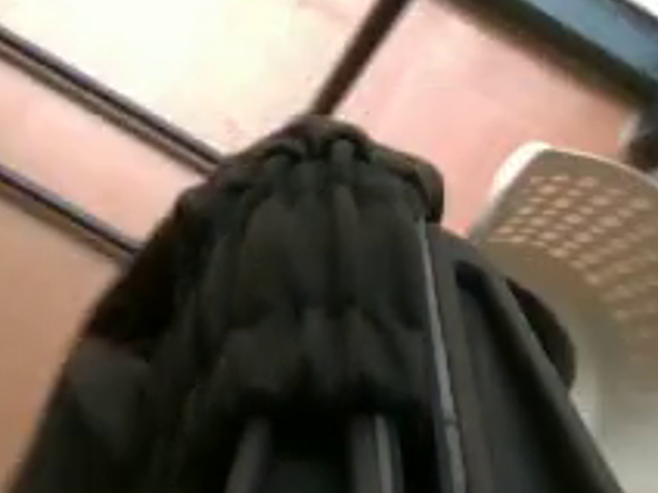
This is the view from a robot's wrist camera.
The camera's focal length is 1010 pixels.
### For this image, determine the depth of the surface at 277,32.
1.43m

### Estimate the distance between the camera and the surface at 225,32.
1.40m

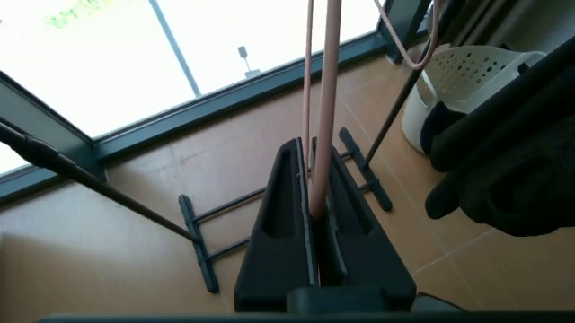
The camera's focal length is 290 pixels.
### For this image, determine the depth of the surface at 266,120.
1.38m

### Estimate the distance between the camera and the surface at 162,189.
1.25m

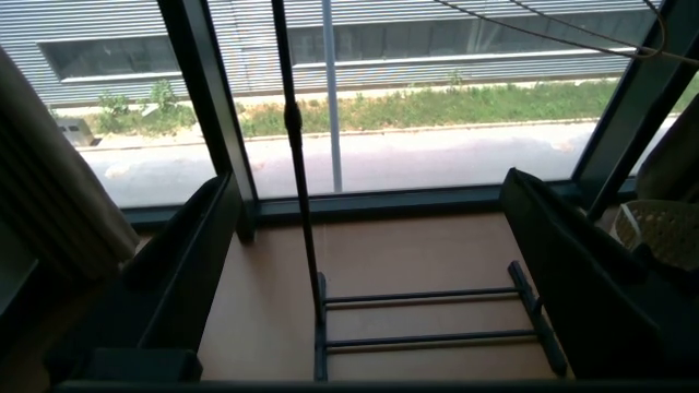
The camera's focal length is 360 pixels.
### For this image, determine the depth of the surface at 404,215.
1.36m

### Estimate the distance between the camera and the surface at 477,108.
1.35m

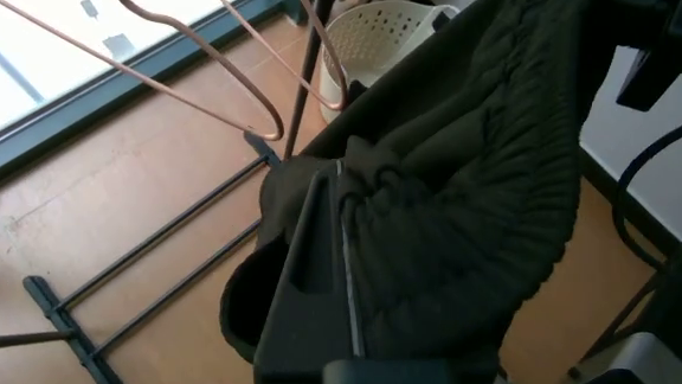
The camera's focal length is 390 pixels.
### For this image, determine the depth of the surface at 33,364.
0.98m

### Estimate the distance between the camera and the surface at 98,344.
1.02m

